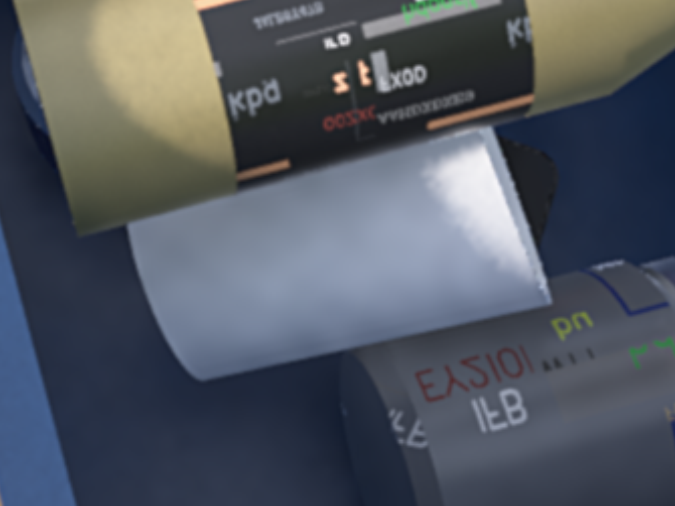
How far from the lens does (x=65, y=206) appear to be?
22.96 inches

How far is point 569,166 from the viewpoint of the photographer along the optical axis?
614mm

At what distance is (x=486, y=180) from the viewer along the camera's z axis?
0.454 meters

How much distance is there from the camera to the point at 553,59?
0.412 metres

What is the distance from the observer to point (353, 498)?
568 mm

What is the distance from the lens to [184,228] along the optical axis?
479mm

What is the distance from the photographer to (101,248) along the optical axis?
22.85 inches

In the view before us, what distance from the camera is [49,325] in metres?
0.570

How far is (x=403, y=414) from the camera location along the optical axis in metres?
0.490
